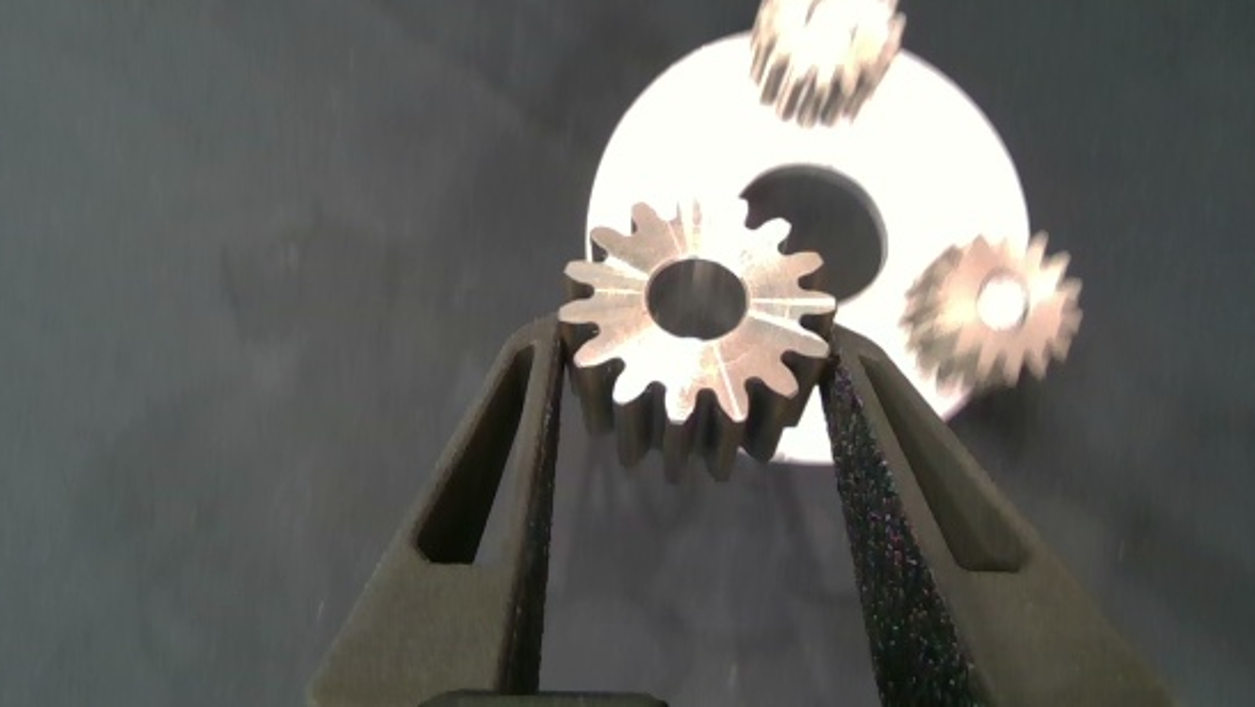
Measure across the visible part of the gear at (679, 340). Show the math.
Real size ≈ 3.8 cm
Endpoints: (567, 340), (824, 340)
Size in pixels = 824 - 567 = 257 px
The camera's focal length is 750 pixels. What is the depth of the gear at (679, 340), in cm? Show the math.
Distance from the camera = focal length · real size / size in pixels = 750 · 3.8 / 257 = 11.1 cm
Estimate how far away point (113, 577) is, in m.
0.218
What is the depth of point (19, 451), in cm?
22.3
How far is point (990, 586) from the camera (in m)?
0.074
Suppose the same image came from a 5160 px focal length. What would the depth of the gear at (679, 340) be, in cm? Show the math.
Distance from the camera = focal length · real size / size in pixels = 5160 · 3.8 / 257 = 76.3 cm
